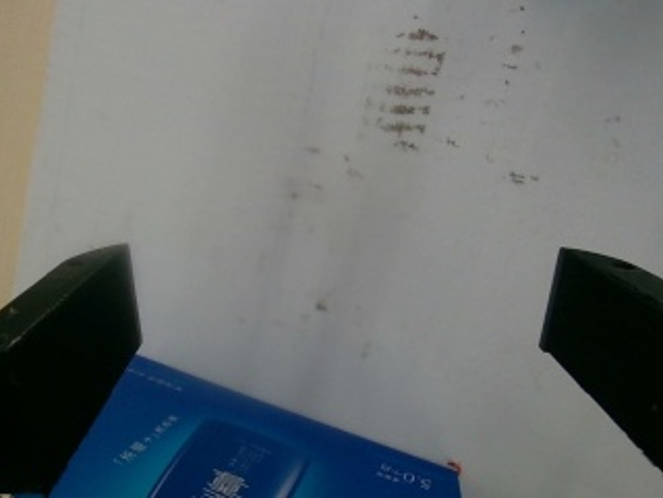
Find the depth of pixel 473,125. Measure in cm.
27.8 centimetres
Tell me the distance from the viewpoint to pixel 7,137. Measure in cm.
34.9 centimetres
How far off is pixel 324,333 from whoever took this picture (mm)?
303 millimetres
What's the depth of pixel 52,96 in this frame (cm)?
32.0 centimetres
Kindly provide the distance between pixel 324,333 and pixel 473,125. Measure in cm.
16.1 centimetres
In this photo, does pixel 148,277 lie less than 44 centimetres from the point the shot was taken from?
yes
